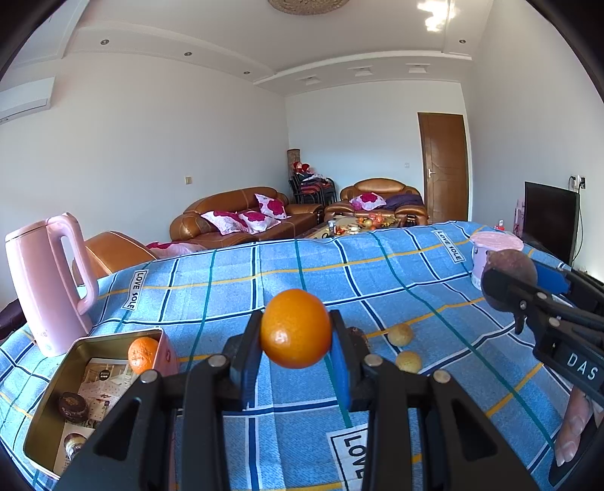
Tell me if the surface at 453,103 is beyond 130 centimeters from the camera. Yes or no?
Yes
